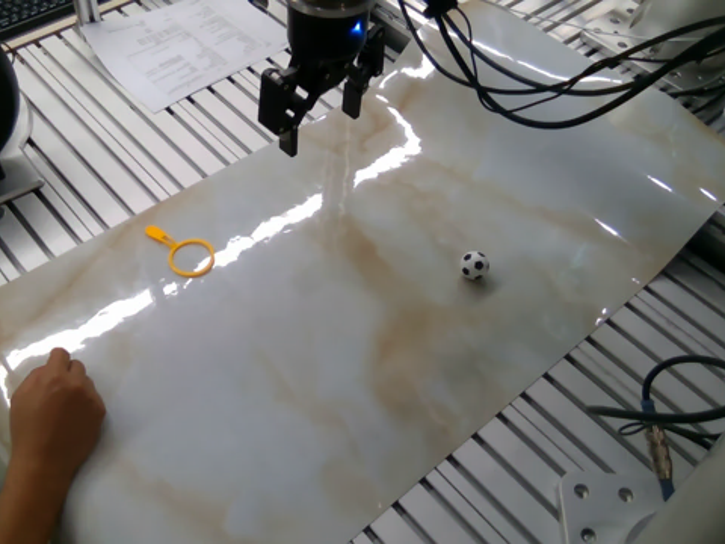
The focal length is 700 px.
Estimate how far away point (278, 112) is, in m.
0.66
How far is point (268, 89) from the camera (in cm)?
65.6
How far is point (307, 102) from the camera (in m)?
0.67
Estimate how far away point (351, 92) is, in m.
0.74
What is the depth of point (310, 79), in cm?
66.2
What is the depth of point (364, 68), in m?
0.73
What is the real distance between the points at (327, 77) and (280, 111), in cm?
5.5
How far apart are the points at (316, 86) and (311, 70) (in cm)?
1.7
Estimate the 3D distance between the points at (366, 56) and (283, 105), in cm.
13.4
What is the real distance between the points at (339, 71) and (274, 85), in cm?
8.0
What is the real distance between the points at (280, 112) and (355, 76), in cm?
9.5
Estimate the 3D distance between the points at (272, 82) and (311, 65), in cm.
4.2
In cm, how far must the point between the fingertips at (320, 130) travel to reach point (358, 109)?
4.7
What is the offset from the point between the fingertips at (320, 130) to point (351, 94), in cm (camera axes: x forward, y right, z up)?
-0.3, 3.2, 3.8
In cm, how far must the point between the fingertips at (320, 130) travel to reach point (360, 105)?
5.0
